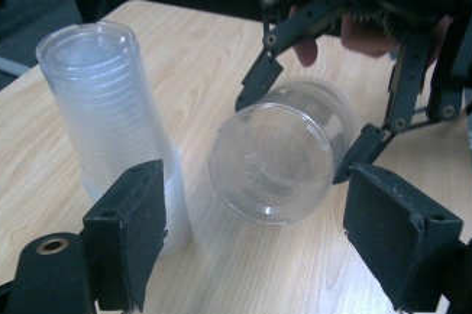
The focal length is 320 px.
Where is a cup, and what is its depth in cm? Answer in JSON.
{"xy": [91, 67], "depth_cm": 14.8}
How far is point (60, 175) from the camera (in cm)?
34.0
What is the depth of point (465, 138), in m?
0.379
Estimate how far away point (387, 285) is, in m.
0.081
